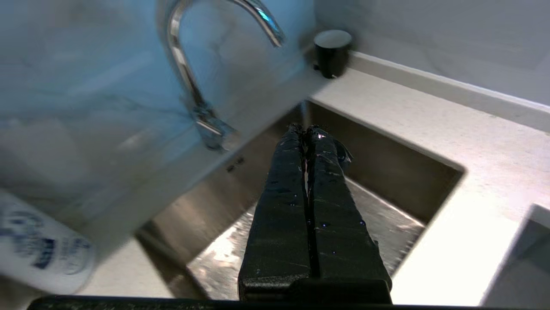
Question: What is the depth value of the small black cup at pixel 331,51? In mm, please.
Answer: 678 mm

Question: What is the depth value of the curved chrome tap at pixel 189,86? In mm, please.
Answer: 550 mm

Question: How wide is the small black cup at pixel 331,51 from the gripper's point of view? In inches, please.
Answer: 3.3 in

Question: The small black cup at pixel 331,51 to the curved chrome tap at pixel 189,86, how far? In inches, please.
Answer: 13.9 in

